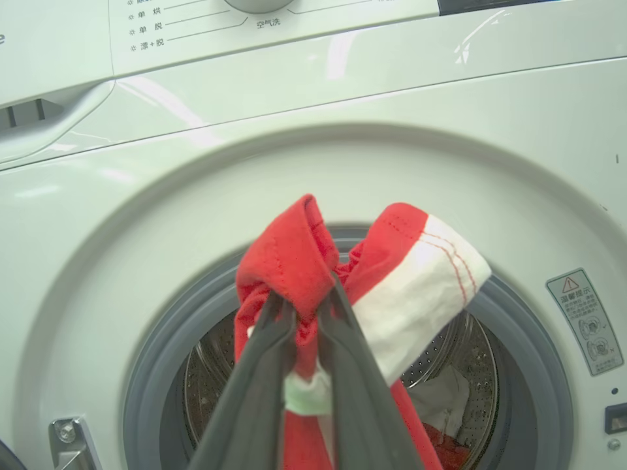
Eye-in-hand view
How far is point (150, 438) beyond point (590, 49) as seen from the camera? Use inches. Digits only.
2.1
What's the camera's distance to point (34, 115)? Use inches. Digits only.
7.6
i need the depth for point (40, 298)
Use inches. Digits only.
7.9
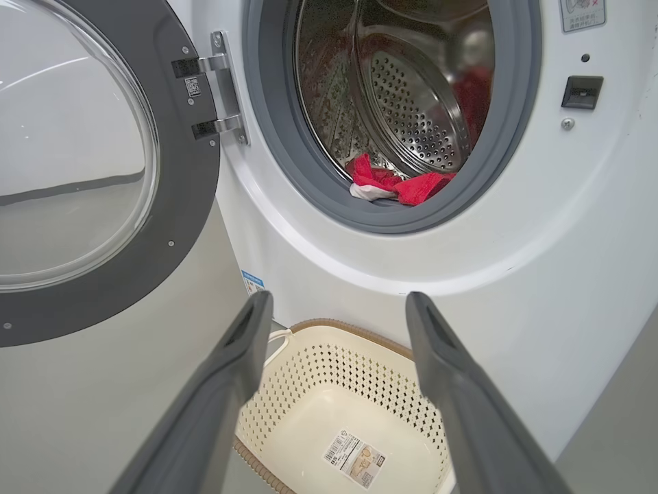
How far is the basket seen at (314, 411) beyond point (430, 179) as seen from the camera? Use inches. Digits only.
5.4
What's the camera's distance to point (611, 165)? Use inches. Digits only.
9.6
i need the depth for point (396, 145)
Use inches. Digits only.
30.5
